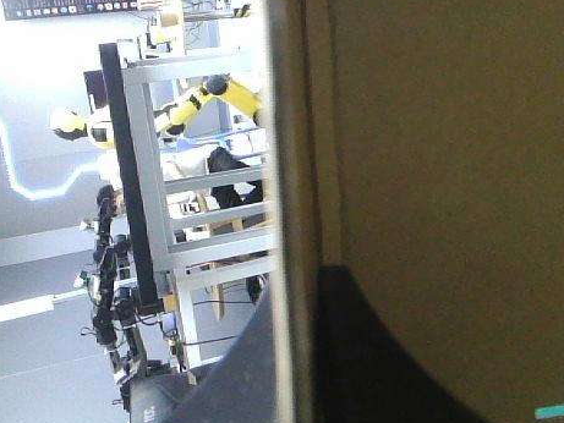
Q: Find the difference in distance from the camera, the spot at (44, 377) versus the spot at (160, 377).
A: 161 centimetres
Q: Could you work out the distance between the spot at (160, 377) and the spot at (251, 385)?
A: 187 centimetres
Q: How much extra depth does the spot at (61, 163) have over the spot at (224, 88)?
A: 163 centimetres
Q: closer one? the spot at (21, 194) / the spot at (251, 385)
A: The spot at (251, 385)
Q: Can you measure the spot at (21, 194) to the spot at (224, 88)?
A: 233 centimetres
